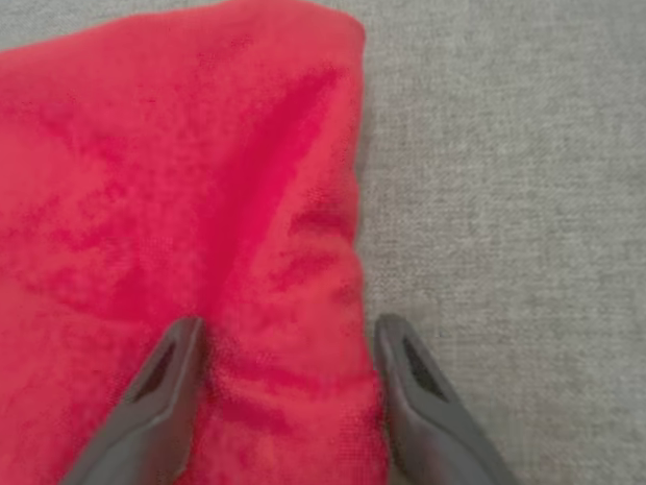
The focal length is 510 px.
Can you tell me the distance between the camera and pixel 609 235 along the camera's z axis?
0.338 feet

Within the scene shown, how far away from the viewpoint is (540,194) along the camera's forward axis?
0.11 metres

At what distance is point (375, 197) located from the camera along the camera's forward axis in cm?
12.0

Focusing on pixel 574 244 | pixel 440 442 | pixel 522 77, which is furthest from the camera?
pixel 522 77

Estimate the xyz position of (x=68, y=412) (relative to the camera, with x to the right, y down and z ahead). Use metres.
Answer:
(-0.053, 0.035, 0.101)

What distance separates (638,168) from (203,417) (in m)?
0.10

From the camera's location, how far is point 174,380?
88mm

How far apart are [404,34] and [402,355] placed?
90 mm

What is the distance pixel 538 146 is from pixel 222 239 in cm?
7.2

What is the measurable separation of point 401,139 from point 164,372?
0.08 m

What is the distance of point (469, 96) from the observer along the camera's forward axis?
0.421ft

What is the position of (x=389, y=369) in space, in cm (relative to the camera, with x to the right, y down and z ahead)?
(1.2, 2.3, 9.2)

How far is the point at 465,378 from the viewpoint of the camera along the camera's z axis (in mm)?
96

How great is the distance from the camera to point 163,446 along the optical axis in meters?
0.08

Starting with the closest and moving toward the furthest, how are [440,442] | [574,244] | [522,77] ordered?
[440,442] → [574,244] → [522,77]

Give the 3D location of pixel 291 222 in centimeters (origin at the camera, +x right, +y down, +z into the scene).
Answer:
(-0.6, -0.4, 10.9)

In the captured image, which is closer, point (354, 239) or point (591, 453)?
point (591, 453)

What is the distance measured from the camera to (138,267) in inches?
4.58

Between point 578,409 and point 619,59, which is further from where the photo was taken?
point 619,59

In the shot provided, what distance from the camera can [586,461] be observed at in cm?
8.4

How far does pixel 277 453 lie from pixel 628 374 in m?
0.07

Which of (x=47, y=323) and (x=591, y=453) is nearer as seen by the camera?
(x=591, y=453)
